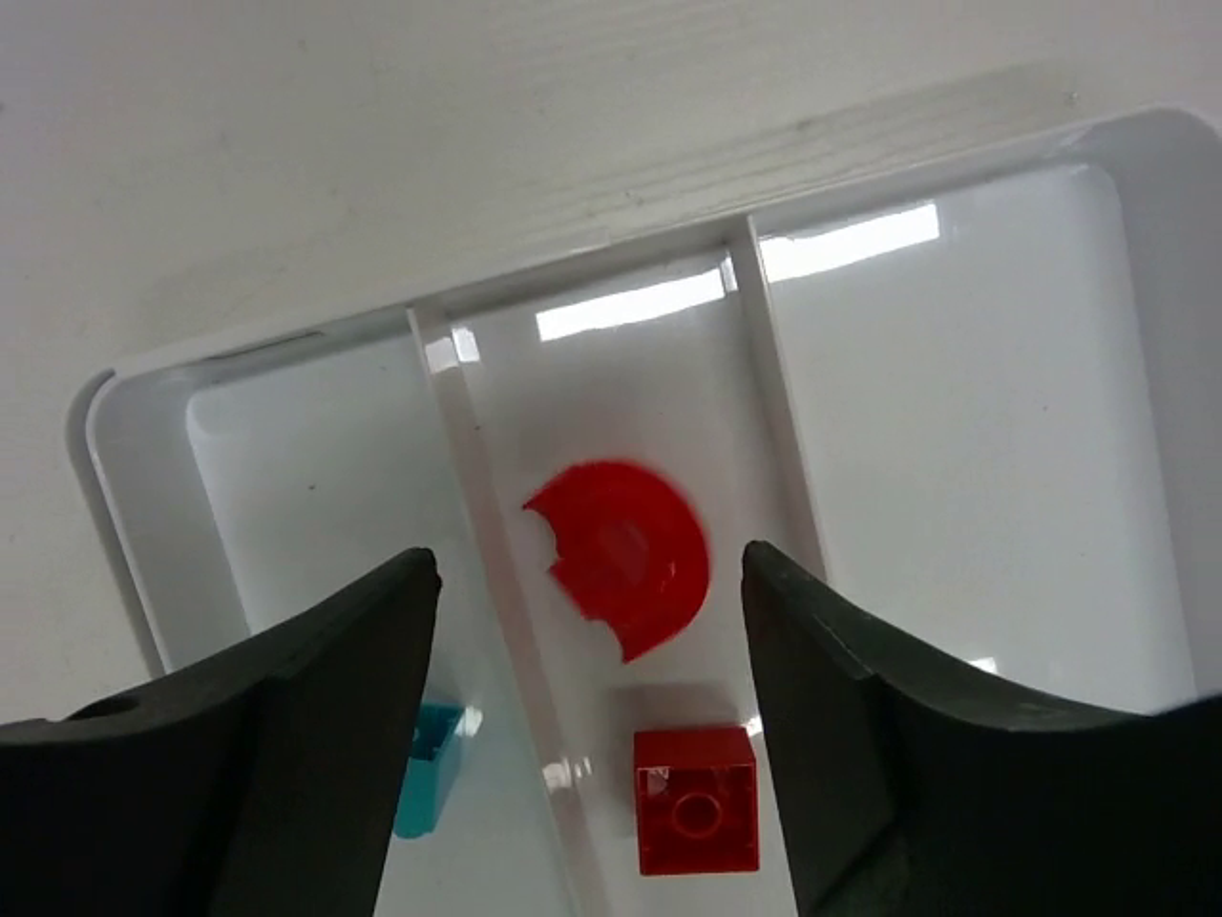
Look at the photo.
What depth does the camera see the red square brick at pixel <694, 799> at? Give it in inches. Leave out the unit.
7.9
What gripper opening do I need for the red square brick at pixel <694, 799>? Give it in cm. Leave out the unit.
3.3
